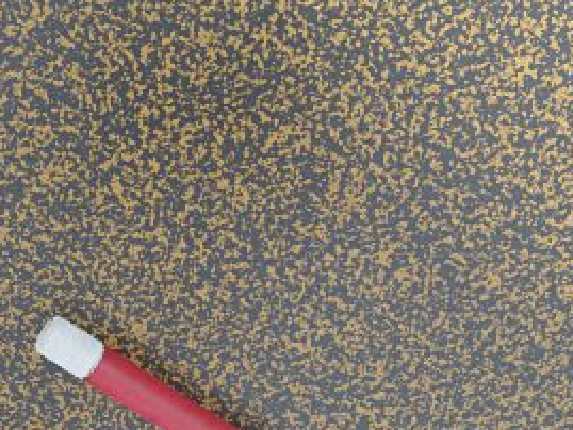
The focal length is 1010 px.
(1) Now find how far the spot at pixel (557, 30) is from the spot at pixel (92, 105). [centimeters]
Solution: 9.0 cm.
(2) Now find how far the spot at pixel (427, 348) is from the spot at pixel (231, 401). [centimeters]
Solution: 4.5 cm.
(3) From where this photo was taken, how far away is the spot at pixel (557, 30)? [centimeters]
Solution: 20.5 cm.
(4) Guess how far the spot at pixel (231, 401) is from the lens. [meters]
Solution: 0.229 m.
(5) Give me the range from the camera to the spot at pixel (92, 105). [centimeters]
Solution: 20.2 cm.
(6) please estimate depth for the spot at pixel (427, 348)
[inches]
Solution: 9.0 in.
